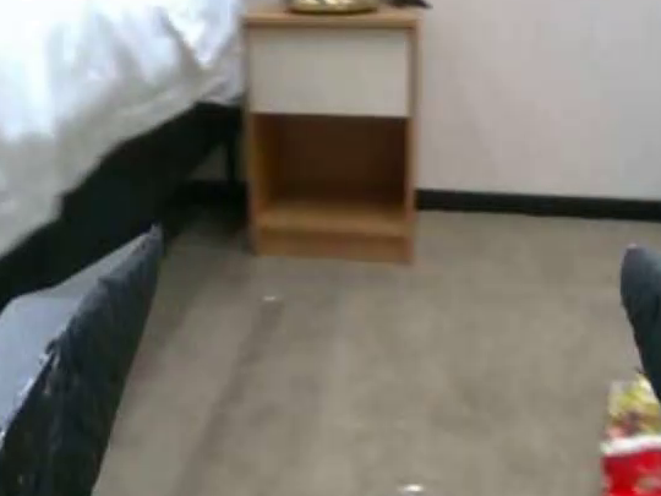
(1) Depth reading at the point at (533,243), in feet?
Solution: About 5.1 feet
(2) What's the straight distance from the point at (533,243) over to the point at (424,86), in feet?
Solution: About 1.4 feet
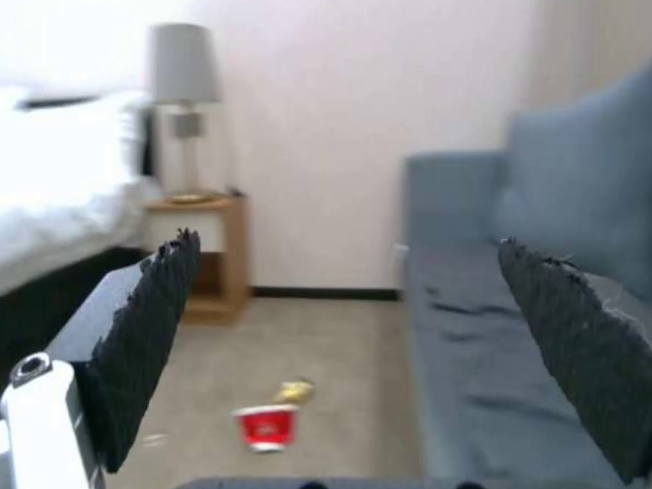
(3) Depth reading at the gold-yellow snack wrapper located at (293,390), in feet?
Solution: About 4.0 feet
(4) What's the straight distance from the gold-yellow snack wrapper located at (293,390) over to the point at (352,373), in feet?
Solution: About 0.8 feet
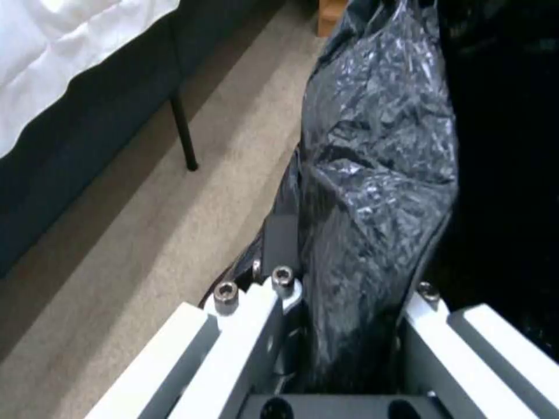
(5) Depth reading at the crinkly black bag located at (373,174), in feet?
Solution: About 0.3 feet
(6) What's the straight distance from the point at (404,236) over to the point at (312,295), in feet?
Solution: About 0.1 feet
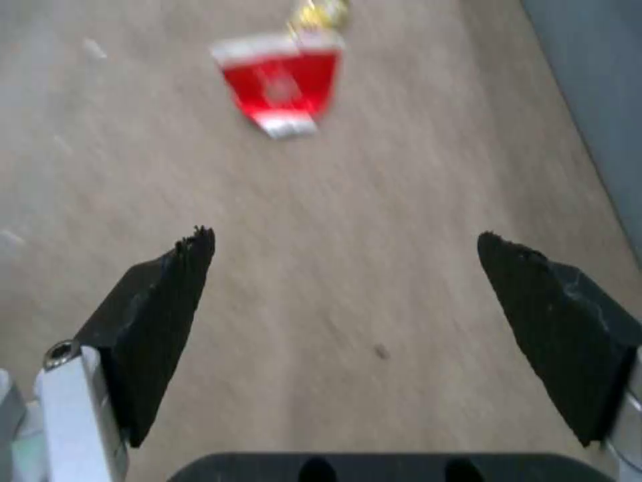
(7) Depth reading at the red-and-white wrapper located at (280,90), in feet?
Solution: About 1.5 feet
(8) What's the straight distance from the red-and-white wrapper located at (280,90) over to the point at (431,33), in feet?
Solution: About 1.1 feet
